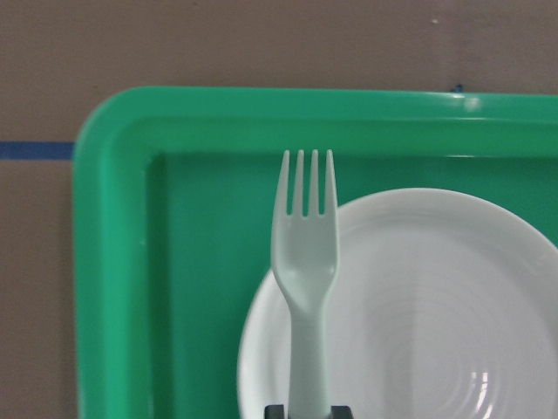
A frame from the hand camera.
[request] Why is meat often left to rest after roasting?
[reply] Resting helps the meat hold on to its juices when it is cut.
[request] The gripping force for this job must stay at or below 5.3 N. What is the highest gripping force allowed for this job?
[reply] The highest gripping force allowed is 5.3 N.
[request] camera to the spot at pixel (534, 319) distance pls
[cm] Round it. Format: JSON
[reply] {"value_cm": 22}
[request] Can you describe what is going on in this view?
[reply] A pale fork is held upright in the view, with its tines pointing toward the top. Behind it is a round white dish in a green tray, which rests on a brownish surface with a blue line on it.
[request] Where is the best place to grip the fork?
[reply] By its handle, gently
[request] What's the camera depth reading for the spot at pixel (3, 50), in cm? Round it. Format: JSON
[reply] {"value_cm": 21}
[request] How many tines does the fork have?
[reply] Four tines
